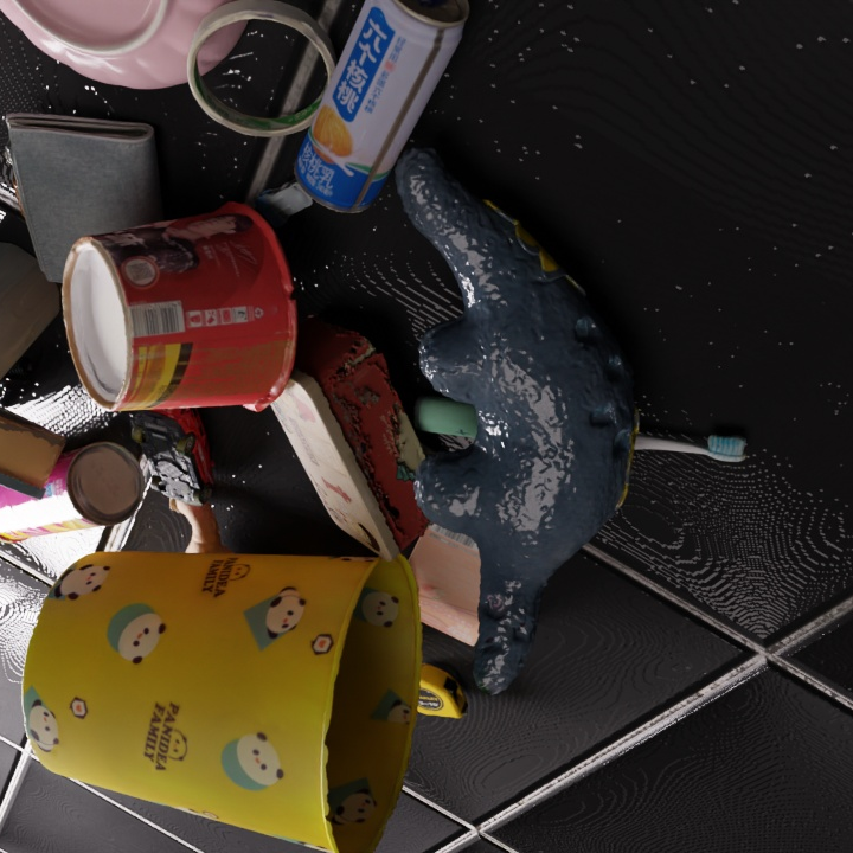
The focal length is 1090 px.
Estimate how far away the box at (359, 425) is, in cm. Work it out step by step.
Opposite edges: (299, 329), (414, 546)
Physical size ≈ 17.4 cm
Apparent size = sqrt((414 - 299)^2 + (546 - 329)^2) = 246 px
Distance from the camera = focal length * physical size / apparent size = 1090 * 17.4 / 246 = 77.1 cm
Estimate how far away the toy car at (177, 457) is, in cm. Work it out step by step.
Opposite edges: (172, 409), (172, 500)
Physical size ≈ 7.5 cm
Apparent size = 500 - 409 = 91 px
Distance from the camera = focal length * physical size / apparent size = 1090 * 7.5 / 91 = 89.8 cm
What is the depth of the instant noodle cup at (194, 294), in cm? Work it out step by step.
Opposite edges: (61, 308), (297, 306)
Physical size ≈ 15.1 cm
Apparent size = sqrt((297 - 61)^2 + (308 - 306)^2) = 236 px
Distance from the camera = focal length * physical size / apparent size = 1090 * 15.1 / 236 = 69.7 cm
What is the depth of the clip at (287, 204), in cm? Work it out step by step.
Opposite edges: (262, 215), (303, 188)
Physical size ≈ 3.1 cm
Apparent size = sqrt((303 - 262)^2 + (215 - 188)^2) = 49 px
Distance from the camera = focal length * physical size / apparent size = 1090 * 3.1 / 49 = 69.0 cm
